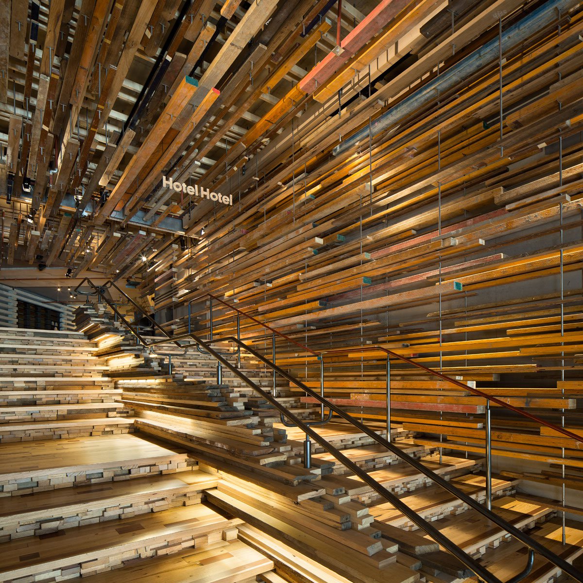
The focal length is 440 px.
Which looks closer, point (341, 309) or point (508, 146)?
point (508, 146)

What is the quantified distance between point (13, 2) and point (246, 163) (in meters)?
4.02

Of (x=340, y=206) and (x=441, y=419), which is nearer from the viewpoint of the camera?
(x=441, y=419)

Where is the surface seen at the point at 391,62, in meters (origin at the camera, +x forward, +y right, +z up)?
(4.96, 1.14, 2.61)

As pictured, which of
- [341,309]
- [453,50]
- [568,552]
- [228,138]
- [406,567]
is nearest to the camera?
[406,567]

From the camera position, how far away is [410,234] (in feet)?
16.2

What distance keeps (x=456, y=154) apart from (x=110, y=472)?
4.59m

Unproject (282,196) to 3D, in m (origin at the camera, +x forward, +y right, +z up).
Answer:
(6.56, -0.14, 1.43)

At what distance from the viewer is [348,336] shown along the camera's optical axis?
19.5ft

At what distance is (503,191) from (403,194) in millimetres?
981

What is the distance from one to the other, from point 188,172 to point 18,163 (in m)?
2.58

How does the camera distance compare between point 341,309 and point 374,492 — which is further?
point 341,309

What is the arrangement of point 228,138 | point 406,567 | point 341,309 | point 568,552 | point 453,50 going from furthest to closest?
point 228,138
point 341,309
point 453,50
point 568,552
point 406,567

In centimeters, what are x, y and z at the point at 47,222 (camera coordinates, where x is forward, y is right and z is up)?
(899, -503, 143)

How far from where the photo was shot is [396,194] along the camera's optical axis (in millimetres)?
4871

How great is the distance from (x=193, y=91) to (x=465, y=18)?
2.70 meters

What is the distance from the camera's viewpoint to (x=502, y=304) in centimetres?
417

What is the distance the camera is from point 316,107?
5.91 metres

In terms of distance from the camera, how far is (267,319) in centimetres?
683

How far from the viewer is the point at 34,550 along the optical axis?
2.74 metres

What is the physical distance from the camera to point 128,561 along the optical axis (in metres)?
2.85

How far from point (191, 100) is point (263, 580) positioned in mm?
4291

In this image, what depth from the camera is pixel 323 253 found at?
19.1 ft
